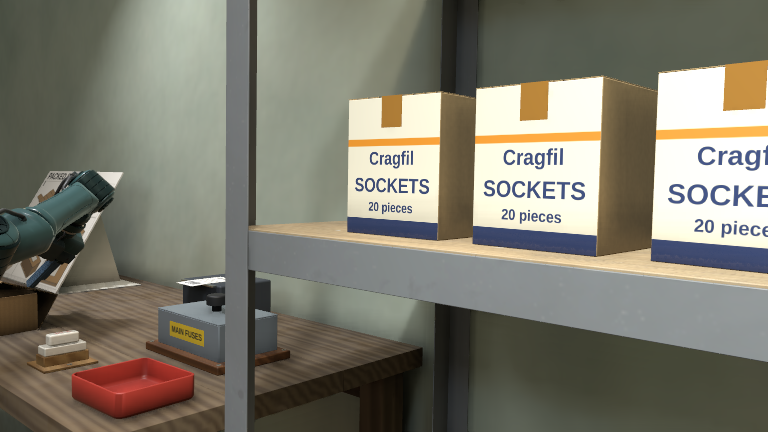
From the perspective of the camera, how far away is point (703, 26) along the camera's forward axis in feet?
2.431

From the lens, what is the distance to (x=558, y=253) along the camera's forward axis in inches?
19.24

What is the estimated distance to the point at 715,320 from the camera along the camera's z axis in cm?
37.1

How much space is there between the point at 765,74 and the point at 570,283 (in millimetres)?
172

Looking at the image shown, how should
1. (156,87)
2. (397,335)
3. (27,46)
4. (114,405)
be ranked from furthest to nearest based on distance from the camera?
1. (27,46)
2. (156,87)
3. (397,335)
4. (114,405)

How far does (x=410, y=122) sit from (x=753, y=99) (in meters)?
0.273

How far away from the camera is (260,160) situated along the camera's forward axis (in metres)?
1.292

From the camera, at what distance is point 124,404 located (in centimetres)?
70.1

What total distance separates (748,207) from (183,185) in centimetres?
127.7

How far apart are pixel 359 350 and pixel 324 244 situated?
452 mm

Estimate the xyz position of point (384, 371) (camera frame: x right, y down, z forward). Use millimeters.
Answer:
(1, 228, 962)

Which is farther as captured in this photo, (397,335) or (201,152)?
(201,152)

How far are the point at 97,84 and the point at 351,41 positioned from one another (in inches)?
37.79

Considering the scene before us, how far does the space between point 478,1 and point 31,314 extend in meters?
0.872

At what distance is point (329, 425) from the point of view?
118.2cm

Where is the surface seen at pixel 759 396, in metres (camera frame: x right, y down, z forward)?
(0.410, 0.197, 0.715)

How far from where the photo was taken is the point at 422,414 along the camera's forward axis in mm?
1035

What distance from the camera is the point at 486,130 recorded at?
53.1 centimetres

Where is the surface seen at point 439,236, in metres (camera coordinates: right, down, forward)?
(0.048, 0.018, 0.569)

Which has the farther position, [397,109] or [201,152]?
[201,152]

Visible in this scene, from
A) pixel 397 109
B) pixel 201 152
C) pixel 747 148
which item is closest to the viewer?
pixel 747 148

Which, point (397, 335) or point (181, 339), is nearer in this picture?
point (181, 339)

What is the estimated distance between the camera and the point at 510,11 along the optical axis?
2.974 feet
